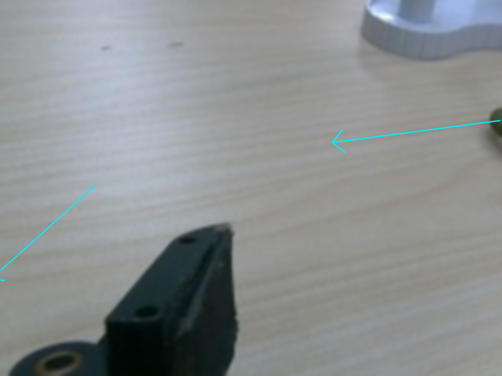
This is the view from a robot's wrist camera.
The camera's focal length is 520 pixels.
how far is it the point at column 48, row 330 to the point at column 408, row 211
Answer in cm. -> ~12 centimetres
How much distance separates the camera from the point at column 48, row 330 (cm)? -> 14 centimetres.
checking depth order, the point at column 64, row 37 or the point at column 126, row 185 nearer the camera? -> The point at column 126, row 185 is closer.
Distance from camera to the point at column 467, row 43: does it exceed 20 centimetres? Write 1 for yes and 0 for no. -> 1
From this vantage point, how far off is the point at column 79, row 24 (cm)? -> Depth: 29 centimetres.
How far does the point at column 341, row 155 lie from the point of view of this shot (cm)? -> 21 centimetres from the camera.
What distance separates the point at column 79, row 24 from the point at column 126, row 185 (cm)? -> Around 14 centimetres.
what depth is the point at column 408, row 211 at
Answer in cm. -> Approximately 18 centimetres.
